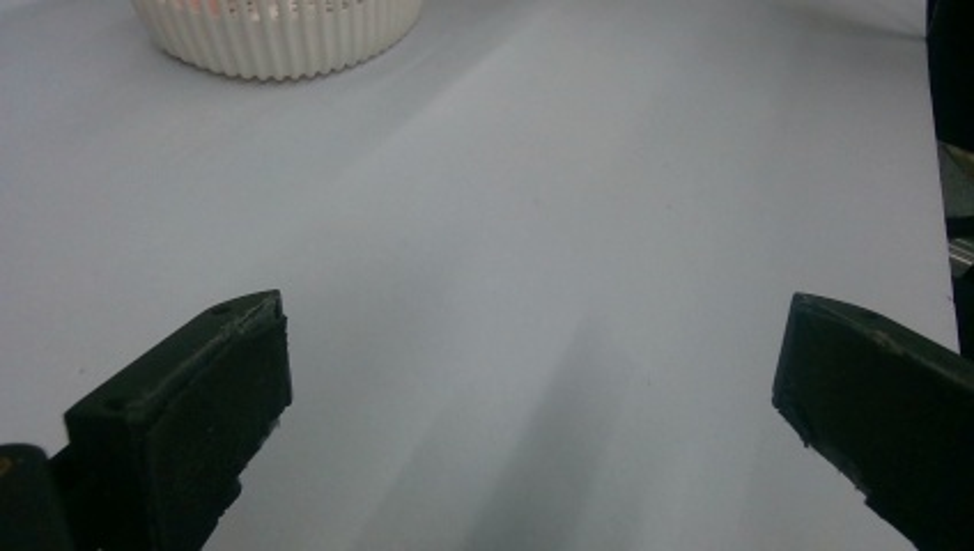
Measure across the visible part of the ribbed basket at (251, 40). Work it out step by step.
Real size: about 11.1 cm
Edges: (155, 40), (396, 40)
Apparent size = 396 - 155 = 241 px
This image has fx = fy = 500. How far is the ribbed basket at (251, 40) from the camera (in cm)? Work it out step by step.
Distance = focal length * real size / apparent size = 500 * 11.1 / 241 = 23.0 cm
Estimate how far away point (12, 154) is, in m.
0.19
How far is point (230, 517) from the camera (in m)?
0.13
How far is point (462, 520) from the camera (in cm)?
13.5
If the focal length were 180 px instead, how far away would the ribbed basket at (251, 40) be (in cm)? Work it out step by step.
Distance = focal length * real size / apparent size = 180 * 11.1 / 241 = 8.3 cm
